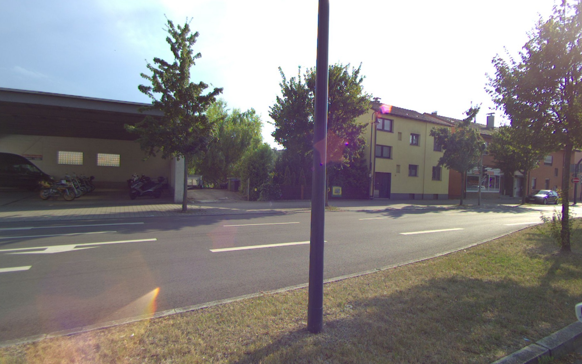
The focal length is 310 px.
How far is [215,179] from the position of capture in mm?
30611

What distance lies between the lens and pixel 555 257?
5800mm

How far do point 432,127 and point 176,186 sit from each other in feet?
65.5

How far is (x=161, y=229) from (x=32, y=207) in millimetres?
8190

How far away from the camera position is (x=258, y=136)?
2657 cm

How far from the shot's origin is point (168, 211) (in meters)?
13.4

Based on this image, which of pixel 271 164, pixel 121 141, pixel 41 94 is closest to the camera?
pixel 41 94

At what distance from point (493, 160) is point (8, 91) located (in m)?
36.6

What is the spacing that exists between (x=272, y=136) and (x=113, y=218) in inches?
346

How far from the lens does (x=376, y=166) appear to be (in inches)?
1013

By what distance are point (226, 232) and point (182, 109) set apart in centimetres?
782

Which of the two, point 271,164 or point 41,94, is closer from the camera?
point 41,94

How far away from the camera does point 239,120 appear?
1226 inches

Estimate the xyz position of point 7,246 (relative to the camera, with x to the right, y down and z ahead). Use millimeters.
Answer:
(-5856, 1284, 6356)

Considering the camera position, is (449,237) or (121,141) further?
(121,141)

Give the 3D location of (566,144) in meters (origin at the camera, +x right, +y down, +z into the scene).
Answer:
(5.88, -0.76, 6.53)

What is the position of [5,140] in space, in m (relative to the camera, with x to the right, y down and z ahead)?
(-26.63, -3.75, 28.79)

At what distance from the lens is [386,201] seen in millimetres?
22411

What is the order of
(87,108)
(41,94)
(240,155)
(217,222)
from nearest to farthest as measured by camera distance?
(217,222), (41,94), (87,108), (240,155)

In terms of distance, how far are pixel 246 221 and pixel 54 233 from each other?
540 cm

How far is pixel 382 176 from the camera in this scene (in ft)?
87.0

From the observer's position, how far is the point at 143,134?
553 inches
